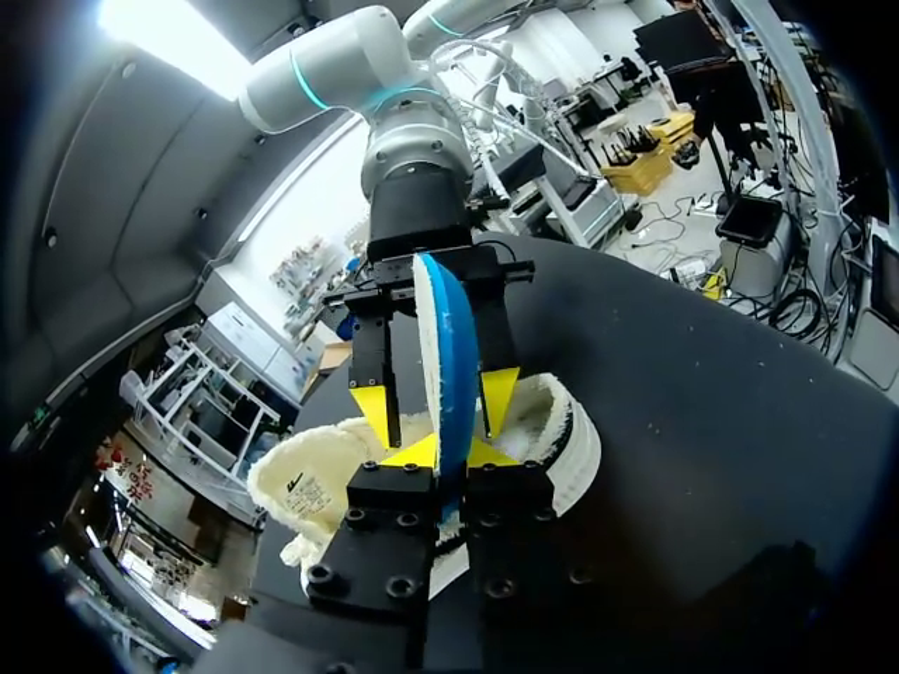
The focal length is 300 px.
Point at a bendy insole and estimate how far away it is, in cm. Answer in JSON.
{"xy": [447, 336], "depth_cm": 7.2}
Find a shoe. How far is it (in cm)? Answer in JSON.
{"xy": [544, 403], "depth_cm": 16.6}
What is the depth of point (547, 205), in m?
1.806
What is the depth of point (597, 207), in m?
1.480
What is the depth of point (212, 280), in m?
3.597
